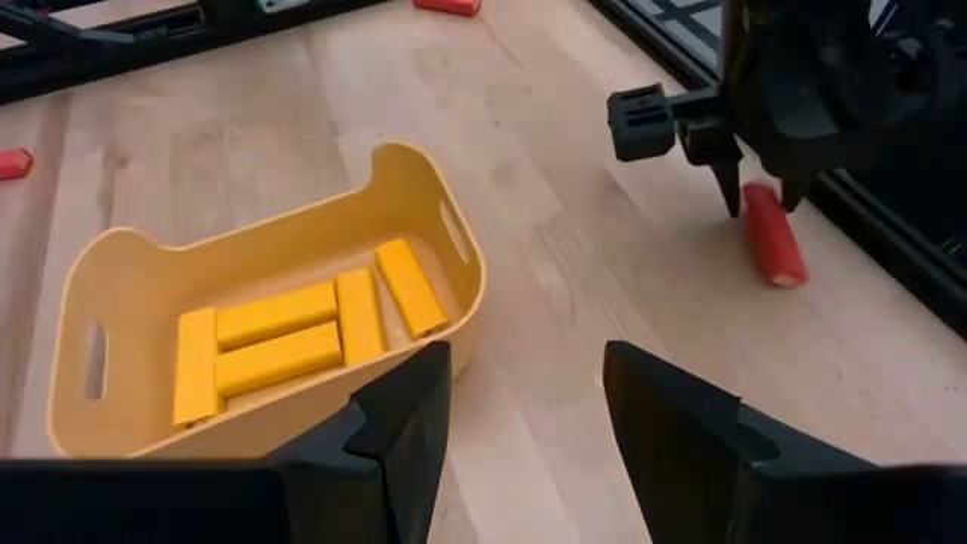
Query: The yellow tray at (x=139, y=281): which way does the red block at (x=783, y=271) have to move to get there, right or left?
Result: left
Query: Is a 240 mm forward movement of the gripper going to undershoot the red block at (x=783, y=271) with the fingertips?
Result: no
